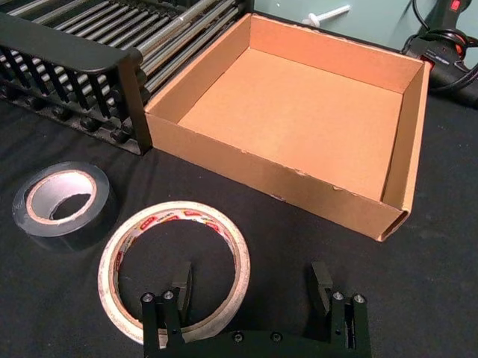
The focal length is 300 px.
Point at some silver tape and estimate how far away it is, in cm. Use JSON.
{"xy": [63, 180], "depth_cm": 20.2}
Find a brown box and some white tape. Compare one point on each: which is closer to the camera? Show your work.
Brown box: pixel (308, 115), depth ≈ 28.7 cm
White tape: pixel (143, 220), depth ≈ 20.1 cm
Compare the depths: 20.1 < 28.7
Answer: white tape
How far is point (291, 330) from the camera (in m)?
0.170
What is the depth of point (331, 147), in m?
0.262
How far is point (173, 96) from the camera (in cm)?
25.0
